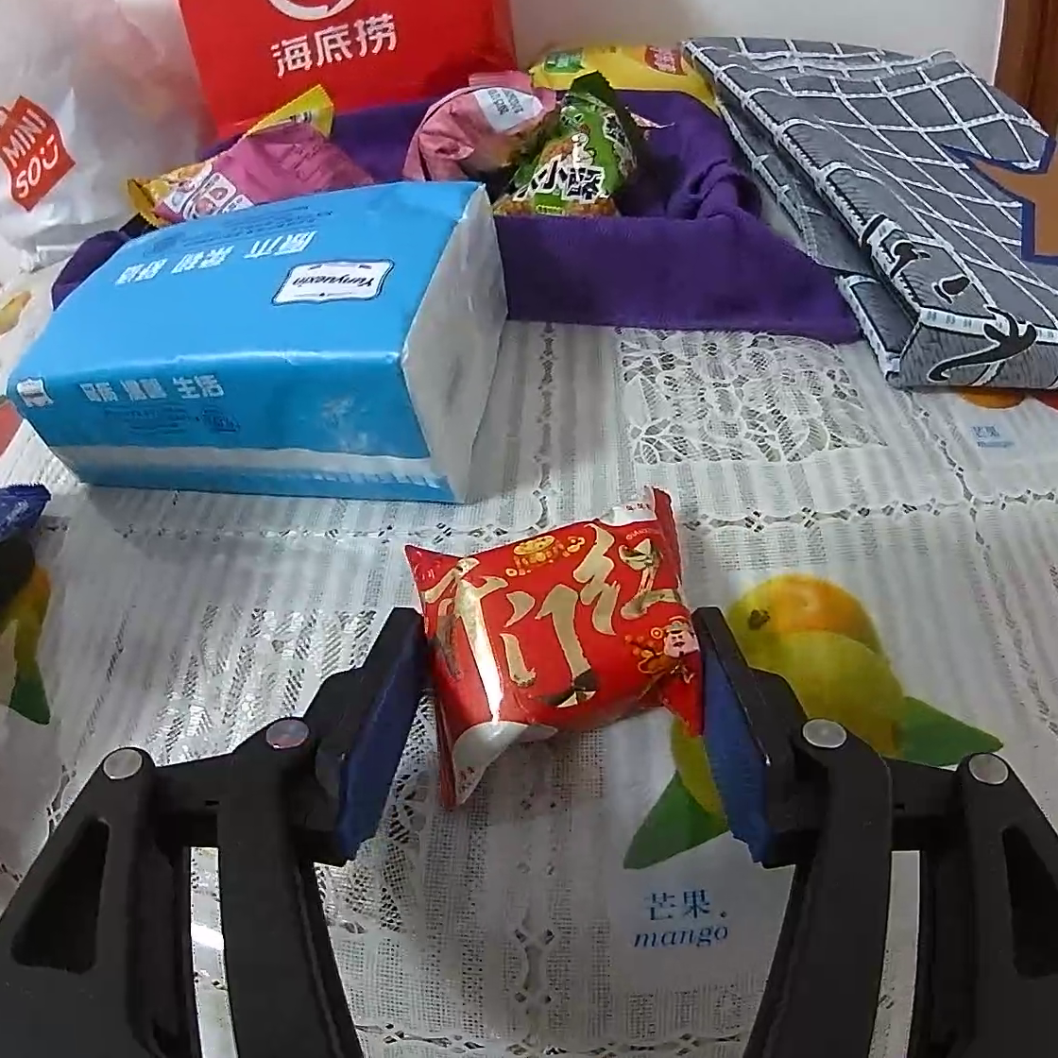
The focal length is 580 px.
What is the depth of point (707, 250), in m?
0.175
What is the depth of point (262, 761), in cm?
6.6
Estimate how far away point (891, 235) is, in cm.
15.8
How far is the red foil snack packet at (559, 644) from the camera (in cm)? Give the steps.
Real size: about 4.9 cm
Opposite edges: (433, 676), (688, 613)
Size in pixels = sqrt((688 - 433)^2 + (676 - 613)^2) = 263 px
Distance = focal length * real size / size in pixels = 580 * 4.9 / 263 = 10.8 cm
